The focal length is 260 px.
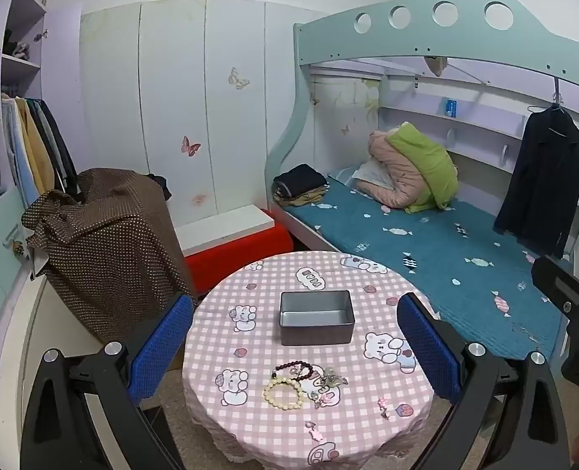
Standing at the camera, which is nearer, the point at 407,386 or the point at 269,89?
the point at 407,386

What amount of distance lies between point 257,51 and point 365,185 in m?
1.18

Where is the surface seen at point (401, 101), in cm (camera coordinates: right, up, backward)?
(95.8, 113.9, -181.9)

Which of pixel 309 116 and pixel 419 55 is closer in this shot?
pixel 419 55

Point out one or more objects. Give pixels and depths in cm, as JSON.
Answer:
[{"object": "round table", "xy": [399, 375], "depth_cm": 39.7}, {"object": "empty grey tin box", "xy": [316, 317], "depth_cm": 54.5}]

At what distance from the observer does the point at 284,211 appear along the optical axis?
1658 millimetres

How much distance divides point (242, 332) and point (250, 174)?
4.417 feet

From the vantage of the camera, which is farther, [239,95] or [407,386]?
[239,95]

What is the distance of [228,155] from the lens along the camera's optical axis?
5.096 feet

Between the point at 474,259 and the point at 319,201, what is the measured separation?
1054 millimetres

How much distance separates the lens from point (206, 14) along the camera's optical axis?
3.344ft

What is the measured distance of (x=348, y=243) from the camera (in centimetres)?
128.1

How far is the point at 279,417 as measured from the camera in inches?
13.84

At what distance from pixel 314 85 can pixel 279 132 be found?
1.479ft

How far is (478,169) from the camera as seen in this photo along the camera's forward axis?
4.752 feet

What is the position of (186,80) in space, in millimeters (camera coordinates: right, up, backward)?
(-604, 883, -1190)

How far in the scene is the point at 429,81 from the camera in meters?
1.53

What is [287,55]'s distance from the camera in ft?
4.60
